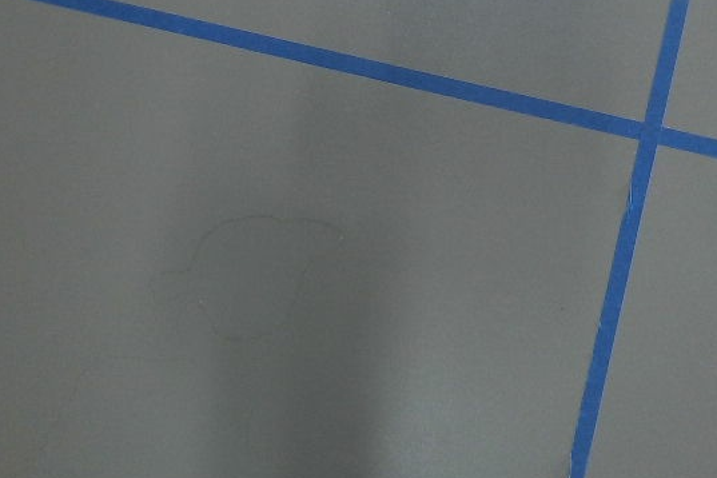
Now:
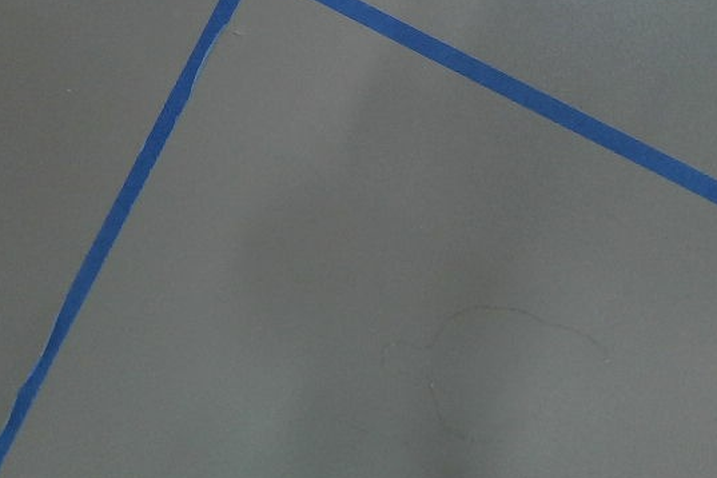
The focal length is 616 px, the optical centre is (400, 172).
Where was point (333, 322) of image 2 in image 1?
[102, 273]
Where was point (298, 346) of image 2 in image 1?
[76, 303]
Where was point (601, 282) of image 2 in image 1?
[323, 174]
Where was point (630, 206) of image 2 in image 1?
[331, 104]
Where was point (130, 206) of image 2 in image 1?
out of view
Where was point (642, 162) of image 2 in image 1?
[331, 66]
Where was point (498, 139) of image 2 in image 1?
[208, 77]
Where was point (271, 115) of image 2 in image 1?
[5, 105]
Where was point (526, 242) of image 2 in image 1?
[253, 157]
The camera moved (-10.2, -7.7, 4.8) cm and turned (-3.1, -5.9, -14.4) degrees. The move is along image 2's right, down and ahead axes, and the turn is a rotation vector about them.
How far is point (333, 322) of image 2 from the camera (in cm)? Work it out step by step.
Same point in image 1: (102, 273)
Lens distortion: small
With the camera's turn undone = (102, 273) rotated by (3.1, 5.9, 14.4) degrees = (167, 170)
Shift in x = 167 - 333 = -166 px
Pixels from centre = 167 - 400 = -233 px
Depth = (focal length × move right - pixels from centre × move ahead) / shift = (616 × (-10.2) - (-233) × 4.8) / (-166) = (-6283.2 - (-1118.4)) / (-166) = -5164.8 / (-166) = 31.1 cm
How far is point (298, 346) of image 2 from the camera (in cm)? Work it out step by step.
Same point in image 1: (76, 303)
Lens distortion: small
With the camera's turn undone = (76, 303) rotated by (3.1, 5.9, 14.4) degrees = (138, 191)
Shift in x = 138 - 298 = -160 px
Pixels from centre = 138 - 400 = -262 px
Depth = (focal length × move right - pixels from centre × move ahead) / shift = (616 × (-10.2) - (-262) × 4.8) / (-160) = (-6283.2 - (-1257.6)) / (-160) = -5025.6 / (-160) = 31.4 cm
